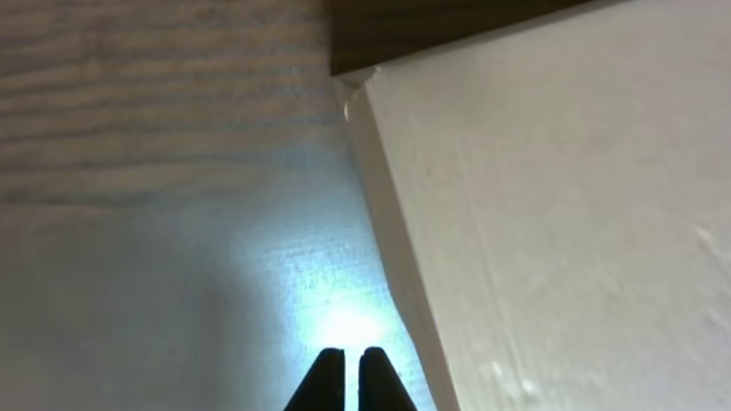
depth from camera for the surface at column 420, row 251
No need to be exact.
Approximately 15 cm.
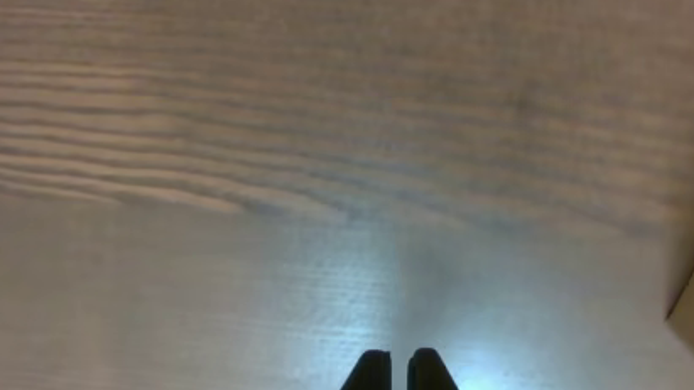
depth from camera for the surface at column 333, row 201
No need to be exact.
Approximately 32 cm.
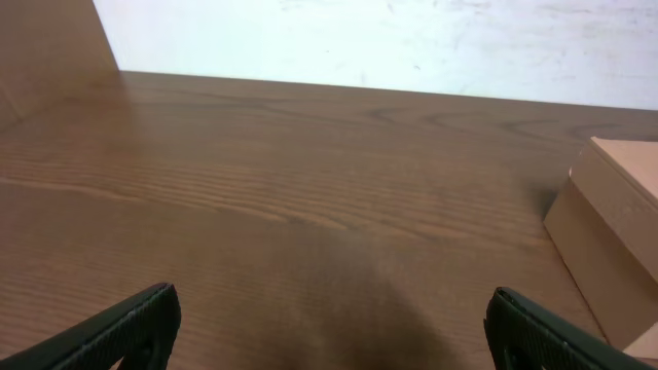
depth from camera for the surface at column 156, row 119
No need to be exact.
Approximately 51 cm.
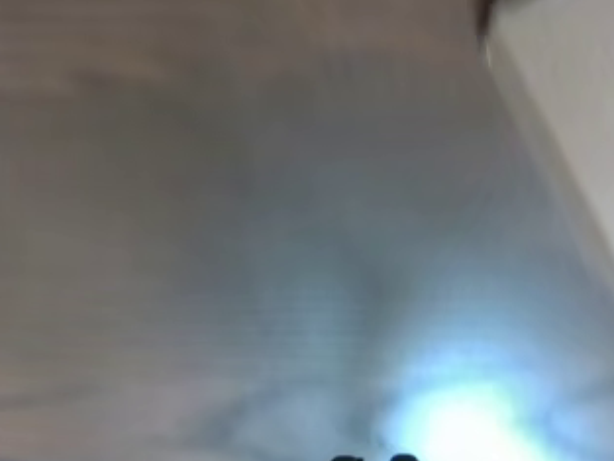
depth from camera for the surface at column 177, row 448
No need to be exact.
Approximately 41 cm.
